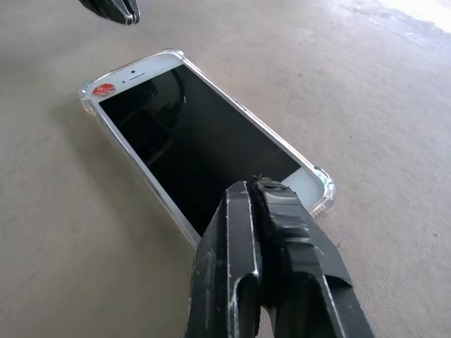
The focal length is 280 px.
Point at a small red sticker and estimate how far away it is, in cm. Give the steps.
Pixel: (103, 89)
Opposite edges: (94, 94), (114, 86)
Apparent span = sqrt((114 - 94)^2 + (94 - 86)^2) = 22 px
True span: about 1.1 cm
Distance from the camera = focal length * true span / apparent span = 280 * 1.1 / 22 = 14.0 cm
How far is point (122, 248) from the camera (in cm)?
10.2
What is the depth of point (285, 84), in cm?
16.1
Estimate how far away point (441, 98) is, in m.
0.157
